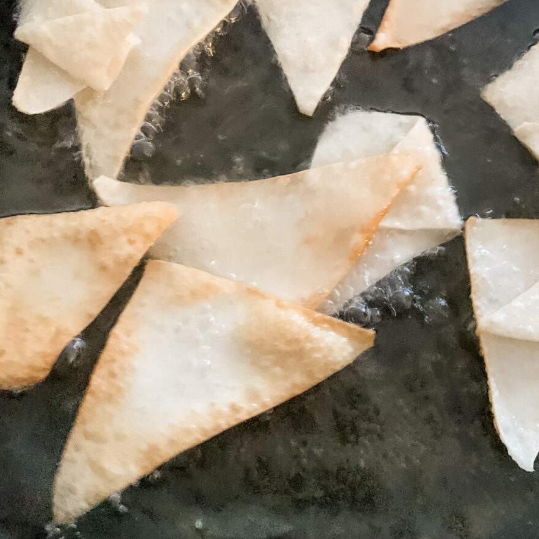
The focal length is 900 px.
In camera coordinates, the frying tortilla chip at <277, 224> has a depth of 34.5 cm.
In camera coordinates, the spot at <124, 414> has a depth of 32.5 cm.
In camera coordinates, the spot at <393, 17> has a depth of 37.3 cm.
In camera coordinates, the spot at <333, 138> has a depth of 36.3 cm.
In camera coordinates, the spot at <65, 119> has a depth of 36.6 cm.
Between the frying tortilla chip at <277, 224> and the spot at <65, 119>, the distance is 9.9 cm.
